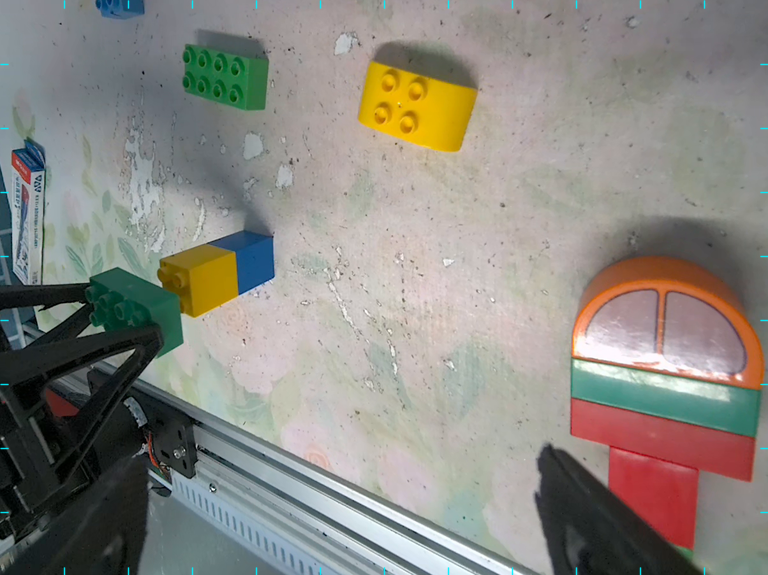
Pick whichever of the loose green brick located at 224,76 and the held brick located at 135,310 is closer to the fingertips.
The held brick.
